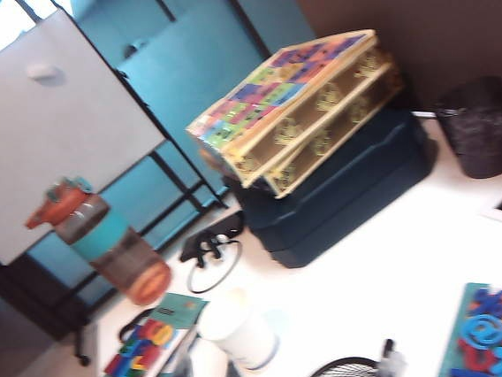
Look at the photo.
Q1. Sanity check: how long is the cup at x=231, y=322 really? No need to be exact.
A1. 10 centimetres

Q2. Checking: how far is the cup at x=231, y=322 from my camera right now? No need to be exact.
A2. 44 centimetres

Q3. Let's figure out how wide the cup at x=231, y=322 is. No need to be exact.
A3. 5 centimetres

